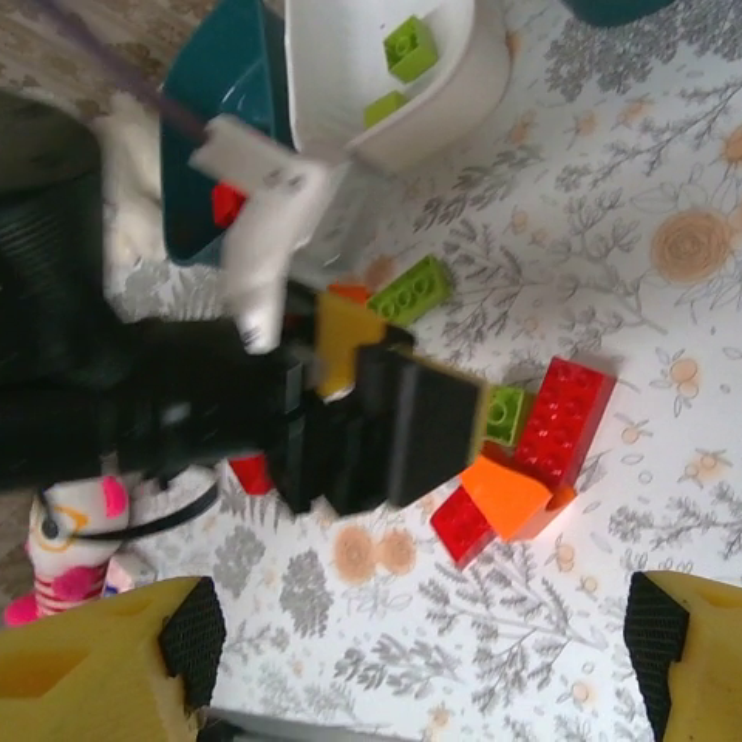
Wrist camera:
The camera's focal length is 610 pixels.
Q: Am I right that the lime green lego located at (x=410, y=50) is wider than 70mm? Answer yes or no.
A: no
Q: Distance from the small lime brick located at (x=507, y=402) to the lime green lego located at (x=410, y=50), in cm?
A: 27.4
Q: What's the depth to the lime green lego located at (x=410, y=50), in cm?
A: 43.6
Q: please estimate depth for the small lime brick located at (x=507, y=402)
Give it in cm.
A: 34.1
